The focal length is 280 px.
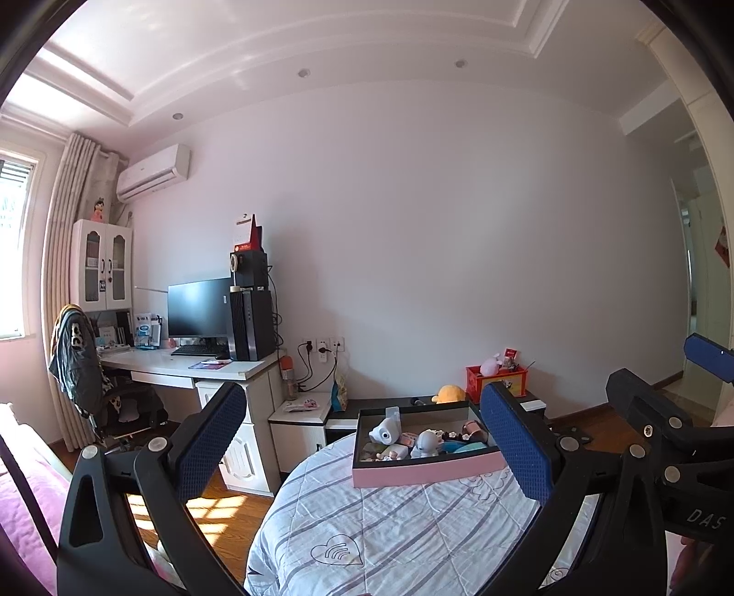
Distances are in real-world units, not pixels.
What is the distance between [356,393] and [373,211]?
3.652 ft

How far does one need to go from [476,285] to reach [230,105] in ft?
7.36

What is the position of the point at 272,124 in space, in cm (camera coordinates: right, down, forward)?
(-64.9, -130.7, 170.9)

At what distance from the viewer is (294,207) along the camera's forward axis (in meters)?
1.70

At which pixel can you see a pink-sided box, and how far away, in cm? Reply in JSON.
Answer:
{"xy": [422, 470], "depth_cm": 42.1}

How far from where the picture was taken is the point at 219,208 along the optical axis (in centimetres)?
174.9

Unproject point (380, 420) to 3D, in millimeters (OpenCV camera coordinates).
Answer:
(48, 290, 653)

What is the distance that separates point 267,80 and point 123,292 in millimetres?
2023

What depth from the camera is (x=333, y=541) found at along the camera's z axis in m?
0.29

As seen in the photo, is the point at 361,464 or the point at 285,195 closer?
the point at 361,464

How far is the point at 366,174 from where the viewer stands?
1.66 metres

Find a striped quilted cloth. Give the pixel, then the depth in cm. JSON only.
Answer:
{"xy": [390, 527], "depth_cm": 31.4}

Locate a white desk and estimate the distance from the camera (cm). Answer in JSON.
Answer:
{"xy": [184, 367], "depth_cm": 125.6}

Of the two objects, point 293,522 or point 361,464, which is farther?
point 361,464

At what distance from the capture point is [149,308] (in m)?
1.83

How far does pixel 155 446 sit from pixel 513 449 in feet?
0.39

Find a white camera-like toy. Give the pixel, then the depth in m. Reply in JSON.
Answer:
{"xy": [383, 431], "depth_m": 0.526}

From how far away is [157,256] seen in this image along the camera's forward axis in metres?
1.81

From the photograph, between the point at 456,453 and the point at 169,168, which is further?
the point at 169,168

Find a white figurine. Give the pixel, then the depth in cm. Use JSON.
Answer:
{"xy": [427, 443], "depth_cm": 47.2}

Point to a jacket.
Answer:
(74,362)

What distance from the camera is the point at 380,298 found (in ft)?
5.43

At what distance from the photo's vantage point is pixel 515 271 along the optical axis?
5.214 feet
